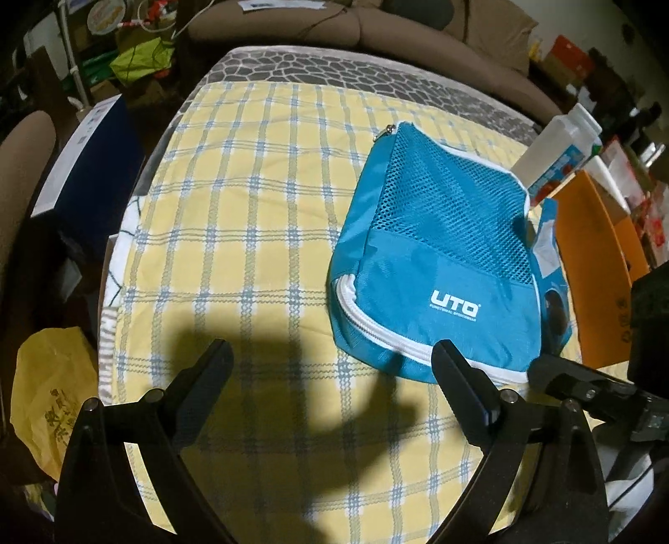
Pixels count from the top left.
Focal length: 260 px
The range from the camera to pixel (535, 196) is 23.3cm.
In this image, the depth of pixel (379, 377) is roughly 15.0cm.
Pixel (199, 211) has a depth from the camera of 16.9cm.
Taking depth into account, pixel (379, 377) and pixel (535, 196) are 28.1cm apart.
